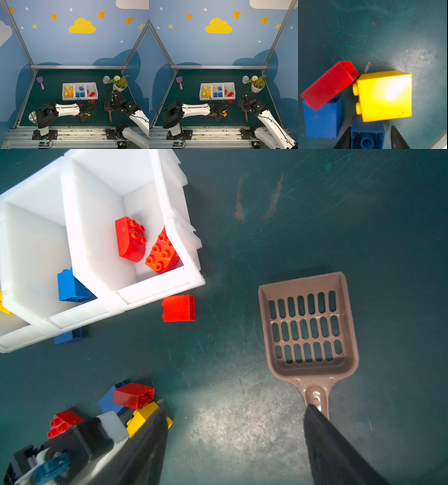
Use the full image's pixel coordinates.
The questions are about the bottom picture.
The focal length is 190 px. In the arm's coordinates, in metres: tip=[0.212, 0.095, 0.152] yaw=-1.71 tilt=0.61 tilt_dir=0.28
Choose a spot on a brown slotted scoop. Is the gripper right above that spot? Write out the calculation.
Brown slotted scoop: pixel (309, 324)
Going straight down, the gripper lands at: (261, 363)
Offset right in the image: about 0.055 m
Offset up in the image: about 0.043 m
Image right, in the arm's axes = (cos(yaw), sin(yaw)) = (cos(-1.71), sin(-1.71)) = (-0.139, -0.990)
Image up, in the arm's axes = (-sin(yaw), cos(yaw)) = (0.990, -0.139)
Move = offset right * image right + offset up * image up = 0.055 * (-0.139, -0.990) + 0.043 * (0.990, -0.139) = (0.035, -0.060) m
Goal = tip + move = (0.212, 0.095) + (0.035, -0.060) = (0.247, 0.035) m
Distance to move = sqrt(0.035^2 + (-0.060)^2) = 0.069 m
Lined up (within 0.02 m)? 0.069 >= 0.02, so no
